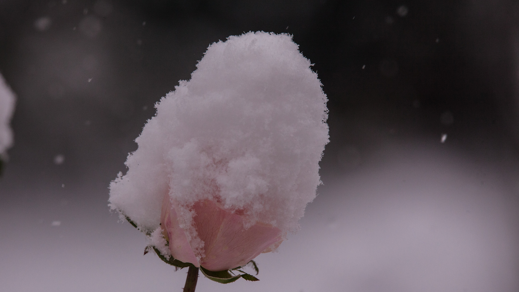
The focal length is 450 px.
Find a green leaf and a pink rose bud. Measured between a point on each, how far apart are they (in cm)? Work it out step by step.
Green leaf: pixel (220, 276), depth ≈ 13.2 cm
Pink rose bud: pixel (217, 236), depth ≈ 12.1 cm
Difference across the image ≈ 1.4 cm
Depth difference = 13.2 - 12.1 = 1.1 cm
Straight-line distance = sqrt(difference across the image^2 + depth difference^2) = sqrt(1.4^2 + 1.1^2) = 1.8 cm
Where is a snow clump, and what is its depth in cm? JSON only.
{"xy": [232, 139], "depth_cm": 11.3}
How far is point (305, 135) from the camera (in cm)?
11.7
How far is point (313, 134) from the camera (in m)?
0.119
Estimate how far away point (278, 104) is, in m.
0.116
